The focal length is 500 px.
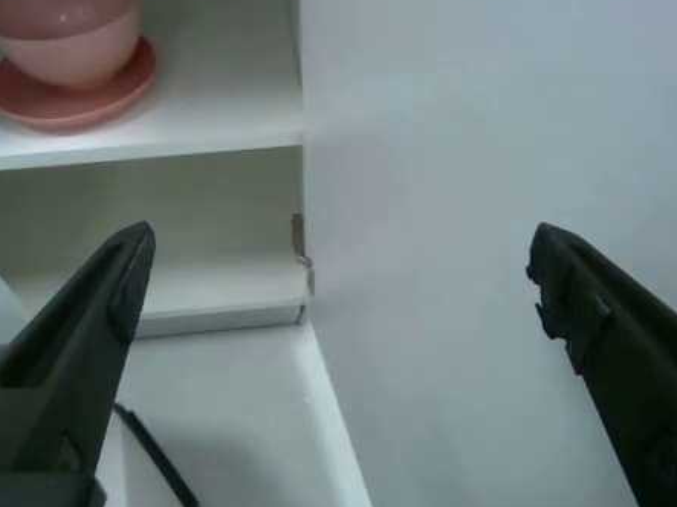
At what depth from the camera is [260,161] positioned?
0.786 metres

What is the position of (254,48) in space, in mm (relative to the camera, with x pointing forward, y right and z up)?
(536, -92, 224)

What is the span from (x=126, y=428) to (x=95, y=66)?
0.477m

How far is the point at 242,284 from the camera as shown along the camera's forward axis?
677 millimetres

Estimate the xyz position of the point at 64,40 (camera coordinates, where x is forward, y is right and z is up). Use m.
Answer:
(0.421, -0.240, 0.187)

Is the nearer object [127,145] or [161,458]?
[127,145]

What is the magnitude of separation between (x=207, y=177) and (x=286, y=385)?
339 mm

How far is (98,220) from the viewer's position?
28.41 inches

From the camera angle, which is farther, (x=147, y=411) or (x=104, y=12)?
(x=147, y=411)

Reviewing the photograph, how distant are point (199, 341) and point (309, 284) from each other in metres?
0.224

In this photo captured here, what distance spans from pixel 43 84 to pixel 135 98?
0.094m

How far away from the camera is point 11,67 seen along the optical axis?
1.571 ft

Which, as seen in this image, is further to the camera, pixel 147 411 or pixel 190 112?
pixel 147 411

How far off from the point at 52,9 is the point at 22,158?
0.163 m

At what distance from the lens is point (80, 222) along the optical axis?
2.367ft

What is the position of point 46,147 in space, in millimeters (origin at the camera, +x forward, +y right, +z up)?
(447, -271, 99)

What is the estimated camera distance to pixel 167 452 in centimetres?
66.4

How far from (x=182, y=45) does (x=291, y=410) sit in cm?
49.1

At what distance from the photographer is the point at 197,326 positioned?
29.56 inches

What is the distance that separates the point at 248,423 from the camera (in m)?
0.689

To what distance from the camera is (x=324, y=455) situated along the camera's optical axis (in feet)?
2.201
